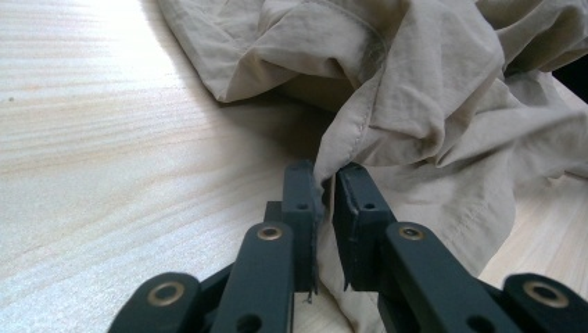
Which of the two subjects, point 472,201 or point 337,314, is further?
point 472,201

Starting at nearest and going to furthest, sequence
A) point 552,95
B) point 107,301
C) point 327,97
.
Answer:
point 107,301, point 327,97, point 552,95

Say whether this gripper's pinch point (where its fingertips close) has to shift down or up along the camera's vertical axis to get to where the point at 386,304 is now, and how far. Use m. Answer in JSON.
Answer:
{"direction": "down", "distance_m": 0.026}

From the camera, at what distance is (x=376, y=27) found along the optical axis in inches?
4.14

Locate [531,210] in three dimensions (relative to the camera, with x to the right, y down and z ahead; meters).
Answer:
(0.177, 0.032, 0.223)

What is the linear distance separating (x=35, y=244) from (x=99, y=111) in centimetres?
6.0

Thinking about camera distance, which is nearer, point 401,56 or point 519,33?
point 401,56

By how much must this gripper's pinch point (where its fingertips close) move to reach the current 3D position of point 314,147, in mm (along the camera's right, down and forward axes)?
(2, -18, 58)

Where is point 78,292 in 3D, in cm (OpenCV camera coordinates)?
(-6.6, 3.8, 9.1)

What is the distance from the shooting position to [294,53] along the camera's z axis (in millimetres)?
103

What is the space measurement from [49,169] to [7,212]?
1.9 cm

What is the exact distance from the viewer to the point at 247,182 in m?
0.14

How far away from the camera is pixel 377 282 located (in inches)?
3.13

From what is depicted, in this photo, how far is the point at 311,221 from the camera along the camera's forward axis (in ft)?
0.25

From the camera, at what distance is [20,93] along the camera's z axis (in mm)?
120

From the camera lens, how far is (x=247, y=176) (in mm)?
141

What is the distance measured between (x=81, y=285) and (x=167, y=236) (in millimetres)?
29

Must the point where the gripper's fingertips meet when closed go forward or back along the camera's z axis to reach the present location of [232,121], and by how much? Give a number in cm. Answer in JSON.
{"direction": "forward", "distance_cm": 4.4}

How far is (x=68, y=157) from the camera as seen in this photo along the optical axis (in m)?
0.11

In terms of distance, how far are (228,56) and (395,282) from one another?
151 mm

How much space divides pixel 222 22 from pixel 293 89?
66 millimetres

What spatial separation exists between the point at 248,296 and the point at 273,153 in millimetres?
107

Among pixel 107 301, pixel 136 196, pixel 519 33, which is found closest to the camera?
pixel 107 301

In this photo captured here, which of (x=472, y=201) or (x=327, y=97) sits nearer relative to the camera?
(x=472, y=201)

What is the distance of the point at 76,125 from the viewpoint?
4.80 inches

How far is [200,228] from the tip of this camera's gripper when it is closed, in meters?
0.05

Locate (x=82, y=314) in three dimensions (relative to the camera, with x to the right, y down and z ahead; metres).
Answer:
(-0.063, 0.044, 0.089)
